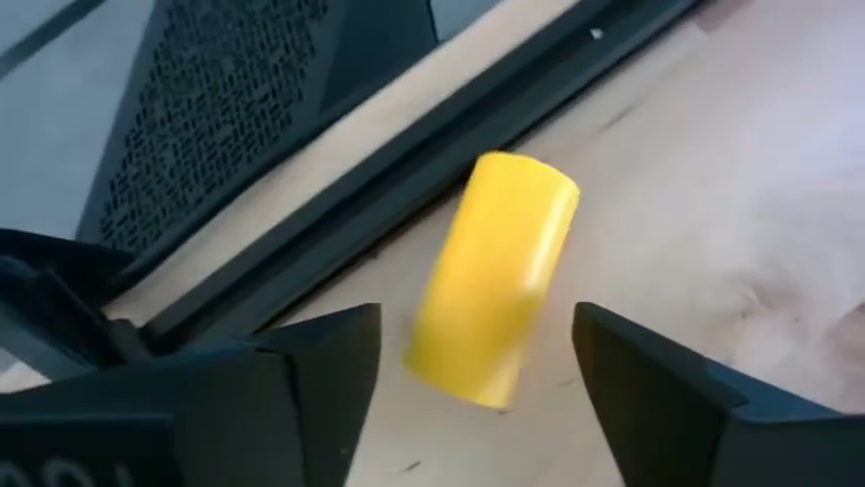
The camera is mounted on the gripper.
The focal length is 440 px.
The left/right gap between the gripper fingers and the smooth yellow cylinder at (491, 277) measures 3 millimeters right.
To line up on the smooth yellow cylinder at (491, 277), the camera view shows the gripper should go up.
